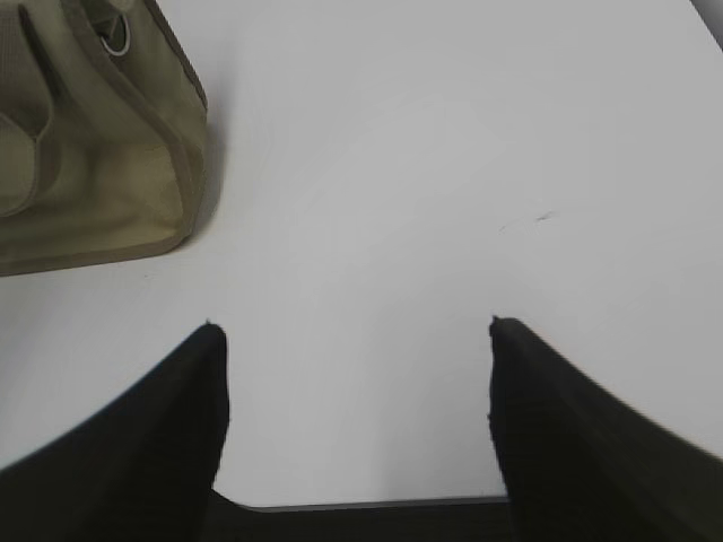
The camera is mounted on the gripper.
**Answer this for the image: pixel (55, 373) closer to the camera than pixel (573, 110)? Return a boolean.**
true

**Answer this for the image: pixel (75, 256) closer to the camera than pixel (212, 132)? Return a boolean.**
true

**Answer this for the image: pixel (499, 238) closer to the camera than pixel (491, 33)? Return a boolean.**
true

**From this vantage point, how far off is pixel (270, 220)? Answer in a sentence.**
Pixel (270, 220) has a depth from the camera of 0.419 m.

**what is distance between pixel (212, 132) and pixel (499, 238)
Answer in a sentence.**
The 3D distance between pixel (212, 132) and pixel (499, 238) comes to 0.260 m.

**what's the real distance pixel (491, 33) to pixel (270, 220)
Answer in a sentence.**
A straight line from pixel (491, 33) to pixel (270, 220) would be 0.266 m long.

